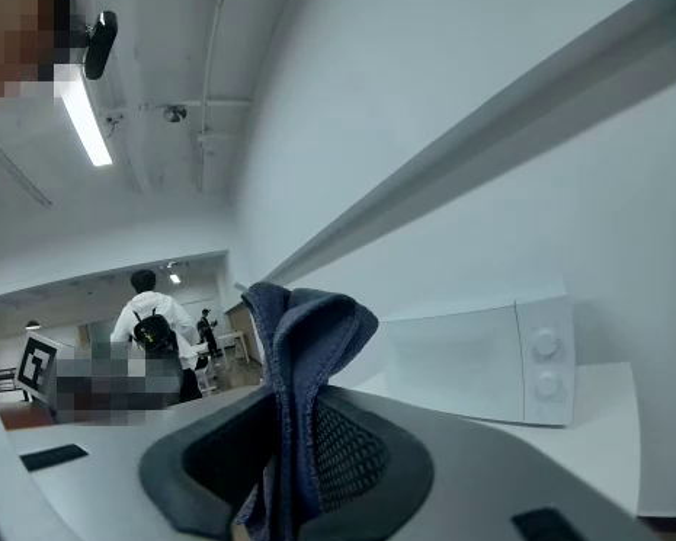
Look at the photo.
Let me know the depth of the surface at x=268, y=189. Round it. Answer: Around 6 feet.
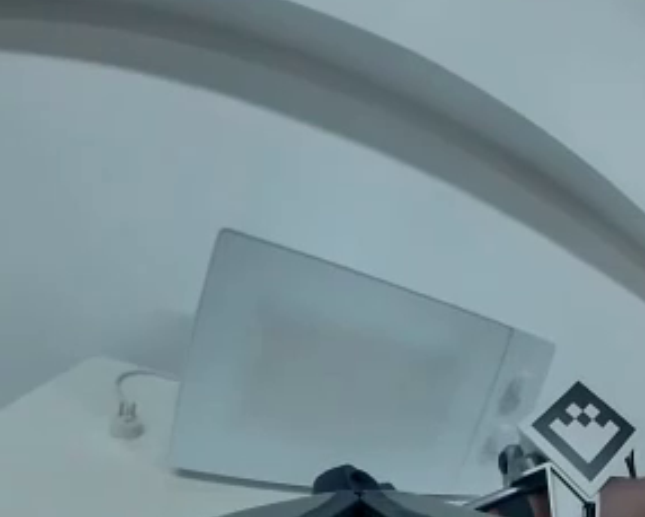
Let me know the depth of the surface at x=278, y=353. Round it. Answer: Around 1 foot.
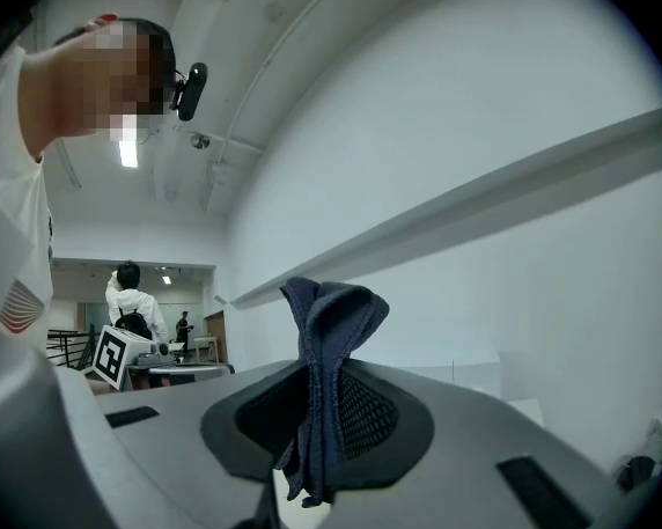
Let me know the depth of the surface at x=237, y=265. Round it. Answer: Around 7 feet.
